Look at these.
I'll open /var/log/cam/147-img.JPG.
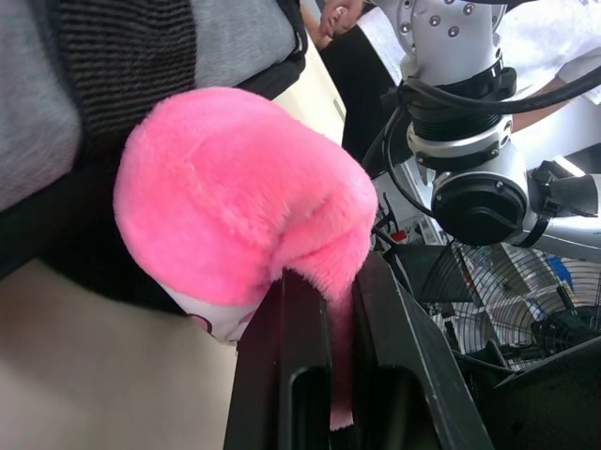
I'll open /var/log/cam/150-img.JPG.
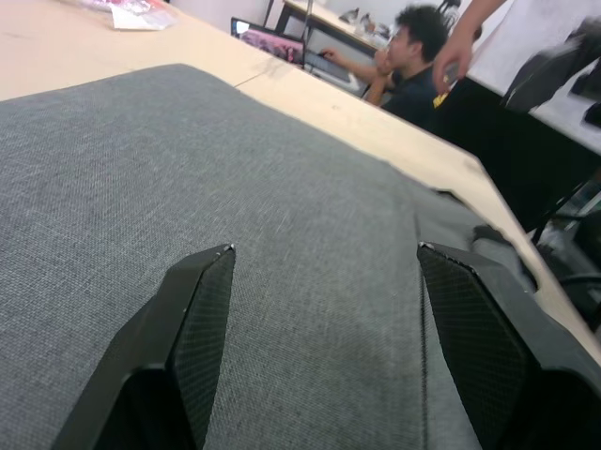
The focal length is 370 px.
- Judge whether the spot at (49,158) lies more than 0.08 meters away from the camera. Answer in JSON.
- {"answer": true}
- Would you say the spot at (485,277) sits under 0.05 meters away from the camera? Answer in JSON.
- {"answer": false}
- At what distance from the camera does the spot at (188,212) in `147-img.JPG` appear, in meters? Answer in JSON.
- {"answer_m": 0.072}
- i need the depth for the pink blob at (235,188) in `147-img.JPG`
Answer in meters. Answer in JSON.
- {"answer_m": 0.071}
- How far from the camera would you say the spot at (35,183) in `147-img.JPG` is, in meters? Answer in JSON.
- {"answer_m": 0.070}
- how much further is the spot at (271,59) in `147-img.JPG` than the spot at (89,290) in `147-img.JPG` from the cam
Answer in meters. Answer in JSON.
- {"answer_m": 0.052}
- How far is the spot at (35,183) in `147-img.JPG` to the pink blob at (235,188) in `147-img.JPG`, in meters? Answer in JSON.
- {"answer_m": 0.038}
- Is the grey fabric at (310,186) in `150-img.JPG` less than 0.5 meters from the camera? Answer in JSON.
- {"answer": true}
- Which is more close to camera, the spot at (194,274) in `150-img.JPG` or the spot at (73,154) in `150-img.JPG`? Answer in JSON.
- {"answer": "spot at (194,274) in `150-img.JPG`"}
